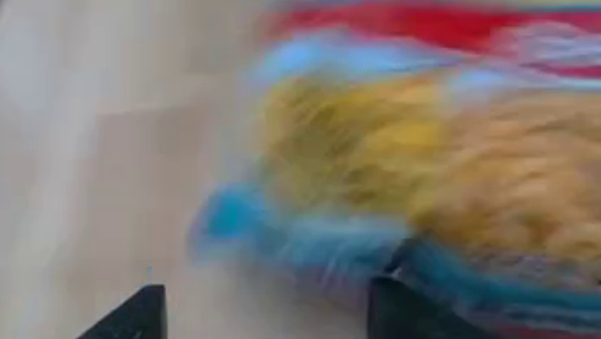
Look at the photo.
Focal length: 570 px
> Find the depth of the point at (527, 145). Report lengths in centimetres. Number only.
13.2
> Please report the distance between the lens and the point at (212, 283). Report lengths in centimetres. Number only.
13.0
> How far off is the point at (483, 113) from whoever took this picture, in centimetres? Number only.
13.7
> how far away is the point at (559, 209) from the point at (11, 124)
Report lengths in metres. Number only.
0.153
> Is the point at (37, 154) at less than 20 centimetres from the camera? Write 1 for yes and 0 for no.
1
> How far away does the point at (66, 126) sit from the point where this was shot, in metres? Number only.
0.168
